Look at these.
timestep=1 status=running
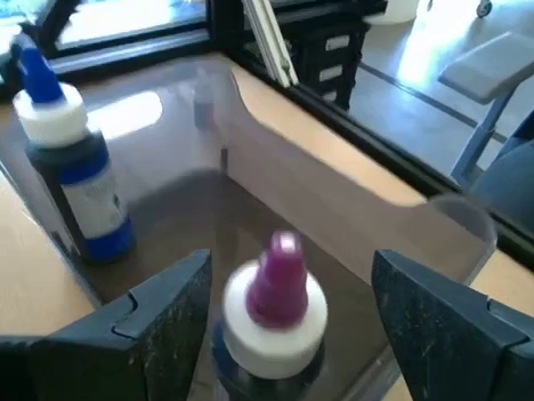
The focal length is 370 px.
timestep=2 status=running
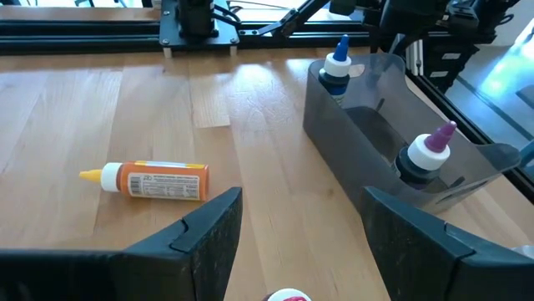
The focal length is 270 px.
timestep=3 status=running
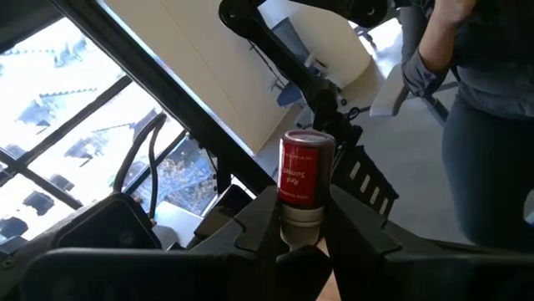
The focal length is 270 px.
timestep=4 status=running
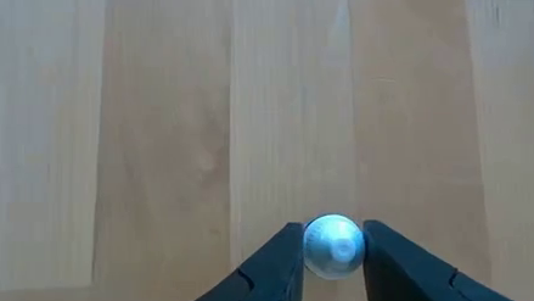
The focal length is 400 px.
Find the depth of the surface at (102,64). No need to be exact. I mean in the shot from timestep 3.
98 inches
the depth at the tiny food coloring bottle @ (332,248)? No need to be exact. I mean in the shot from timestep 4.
4 inches
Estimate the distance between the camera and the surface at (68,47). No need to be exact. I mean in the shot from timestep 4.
6 inches
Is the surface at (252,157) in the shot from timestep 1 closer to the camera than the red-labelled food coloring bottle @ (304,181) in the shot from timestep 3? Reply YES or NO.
NO
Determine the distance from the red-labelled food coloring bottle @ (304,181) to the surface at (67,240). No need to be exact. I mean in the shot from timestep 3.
6 inches
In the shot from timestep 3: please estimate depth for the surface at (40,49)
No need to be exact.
89 inches
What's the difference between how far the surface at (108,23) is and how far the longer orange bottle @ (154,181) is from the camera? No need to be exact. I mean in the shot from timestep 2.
8 inches
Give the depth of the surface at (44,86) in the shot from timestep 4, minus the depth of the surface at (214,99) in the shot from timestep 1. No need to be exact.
-4 inches
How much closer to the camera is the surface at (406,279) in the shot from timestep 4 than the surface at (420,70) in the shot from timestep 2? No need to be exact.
16 inches
